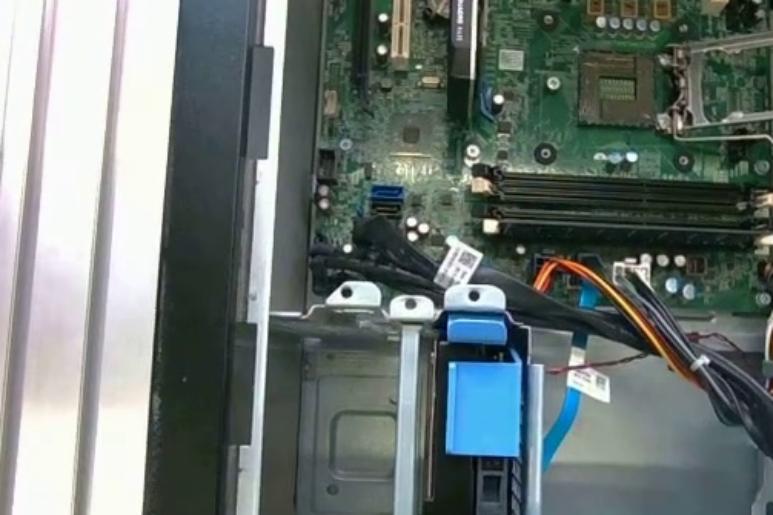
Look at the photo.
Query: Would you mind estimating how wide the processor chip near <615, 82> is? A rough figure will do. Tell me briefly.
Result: I'd say 0.04 metres.
